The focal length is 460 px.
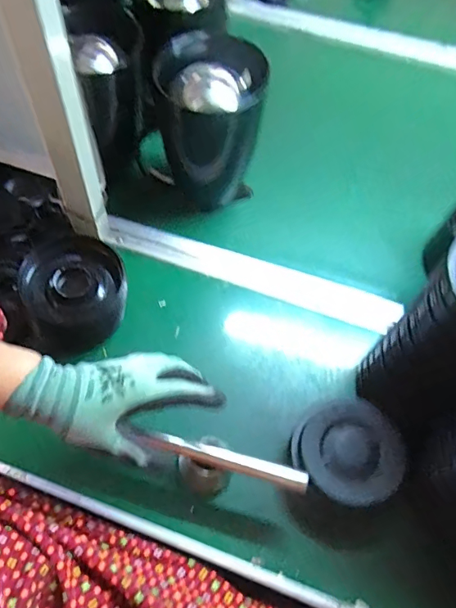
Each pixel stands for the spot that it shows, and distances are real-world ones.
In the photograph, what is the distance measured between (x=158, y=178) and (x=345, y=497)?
50.5 centimetres

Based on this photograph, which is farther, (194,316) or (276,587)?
(194,316)

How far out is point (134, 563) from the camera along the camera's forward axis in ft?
1.300

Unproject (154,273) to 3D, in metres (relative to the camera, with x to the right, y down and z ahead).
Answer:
(-0.102, -0.040, 0.630)

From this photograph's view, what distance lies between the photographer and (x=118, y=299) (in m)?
0.520

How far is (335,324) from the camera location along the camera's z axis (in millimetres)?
622

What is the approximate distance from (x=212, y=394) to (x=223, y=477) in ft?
0.449

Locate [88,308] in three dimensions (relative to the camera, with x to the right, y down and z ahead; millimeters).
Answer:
(-164, 5, 527)

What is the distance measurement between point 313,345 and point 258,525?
0.823 feet

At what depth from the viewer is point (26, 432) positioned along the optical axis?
2.016ft

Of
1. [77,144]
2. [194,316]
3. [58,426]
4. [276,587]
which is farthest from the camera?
[194,316]

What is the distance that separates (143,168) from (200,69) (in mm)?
168

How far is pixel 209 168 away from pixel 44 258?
0.258 m

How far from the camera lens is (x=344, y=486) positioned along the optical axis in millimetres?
472

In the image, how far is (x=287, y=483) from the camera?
0.443 m

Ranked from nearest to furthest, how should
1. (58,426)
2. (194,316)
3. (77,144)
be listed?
(58,426) < (77,144) < (194,316)

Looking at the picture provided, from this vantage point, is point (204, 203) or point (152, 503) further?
point (204, 203)

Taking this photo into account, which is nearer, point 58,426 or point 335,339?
point 58,426

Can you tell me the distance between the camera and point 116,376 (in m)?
0.387

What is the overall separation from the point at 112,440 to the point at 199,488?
16.2cm

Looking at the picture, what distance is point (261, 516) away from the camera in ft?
1.588

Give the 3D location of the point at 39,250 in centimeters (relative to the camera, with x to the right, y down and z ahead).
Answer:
(-22.7, -6.4, 54.3)

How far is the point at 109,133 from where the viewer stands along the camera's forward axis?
0.645 meters
